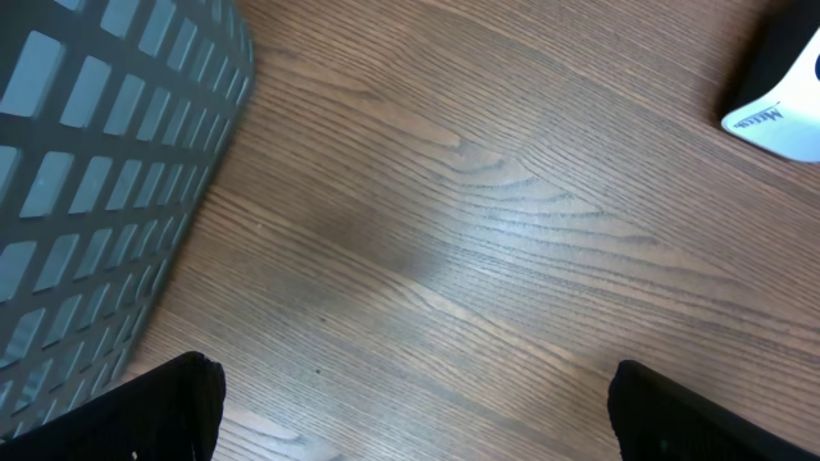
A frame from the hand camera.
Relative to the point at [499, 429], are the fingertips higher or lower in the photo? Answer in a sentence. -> The fingertips are higher in the photo.
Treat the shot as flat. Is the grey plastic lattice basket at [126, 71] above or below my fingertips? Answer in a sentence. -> In the shot, the grey plastic lattice basket at [126, 71] is above the fingertips.
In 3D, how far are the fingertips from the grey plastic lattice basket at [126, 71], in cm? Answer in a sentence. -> The distance separating the grey plastic lattice basket at [126, 71] from the fingertips is 16.7 cm.
